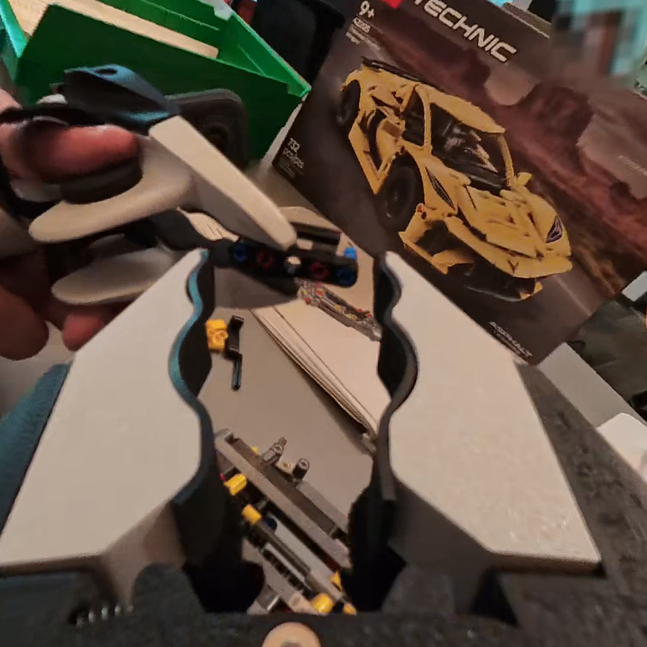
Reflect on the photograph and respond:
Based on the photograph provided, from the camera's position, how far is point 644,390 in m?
2.561

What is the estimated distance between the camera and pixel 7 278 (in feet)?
0.601

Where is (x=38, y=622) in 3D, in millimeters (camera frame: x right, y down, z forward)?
(-32, 33, 56)

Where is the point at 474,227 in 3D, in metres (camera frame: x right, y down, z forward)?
(0.147, -0.097, 0.504)

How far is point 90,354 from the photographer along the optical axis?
3.68 inches

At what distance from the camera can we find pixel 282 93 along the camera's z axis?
0.550 metres

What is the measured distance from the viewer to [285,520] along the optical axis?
0.247 m

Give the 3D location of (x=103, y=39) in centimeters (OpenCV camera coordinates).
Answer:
(-19.0, -24.4, 41.5)

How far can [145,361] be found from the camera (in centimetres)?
9.2

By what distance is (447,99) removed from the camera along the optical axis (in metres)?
0.491

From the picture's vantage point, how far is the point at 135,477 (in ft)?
0.235

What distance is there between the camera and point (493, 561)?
0.064m
